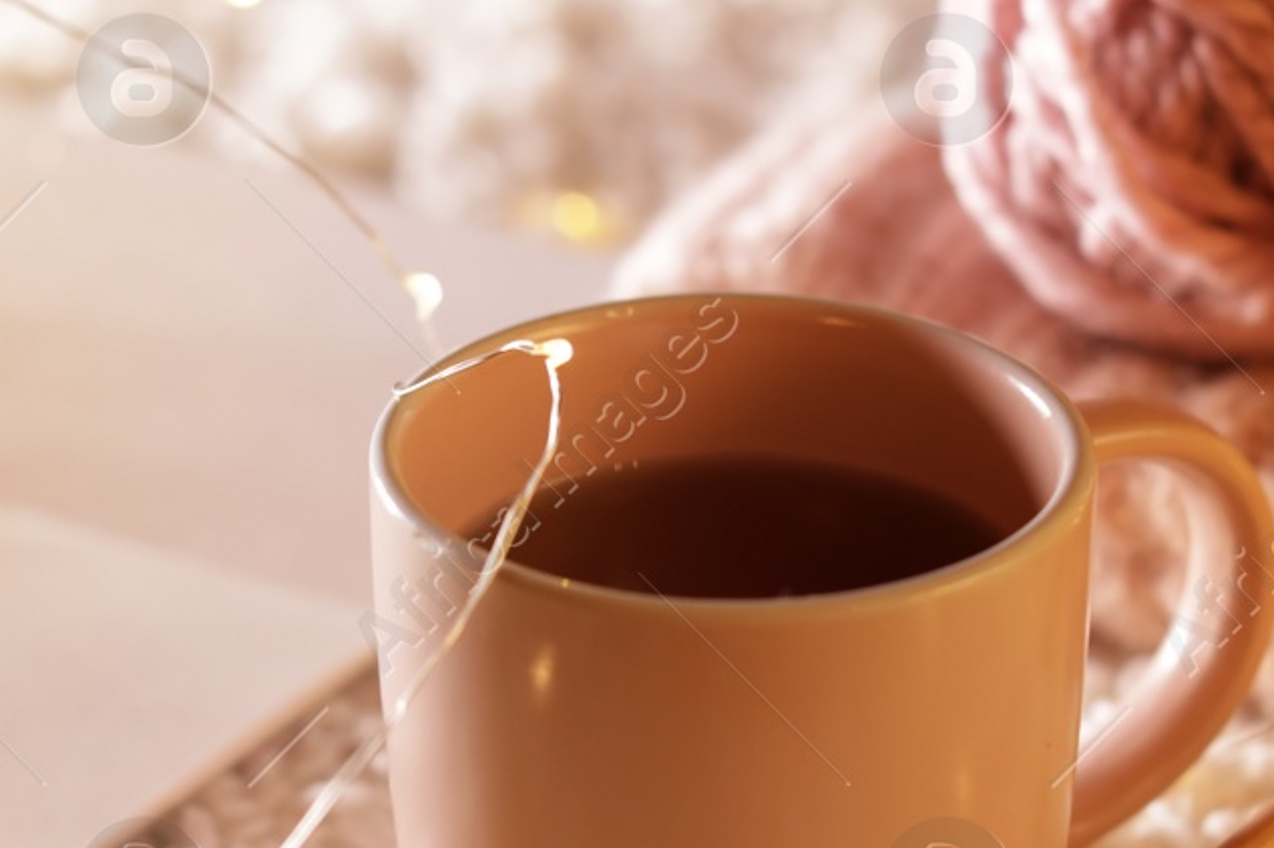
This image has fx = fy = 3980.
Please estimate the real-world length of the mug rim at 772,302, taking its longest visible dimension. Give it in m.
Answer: about 0.082 meters
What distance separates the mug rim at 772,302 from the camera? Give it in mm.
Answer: about 480 millimeters
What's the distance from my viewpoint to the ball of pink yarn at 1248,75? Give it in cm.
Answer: about 51.6 centimeters
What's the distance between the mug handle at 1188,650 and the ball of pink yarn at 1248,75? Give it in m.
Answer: about 0.080 meters
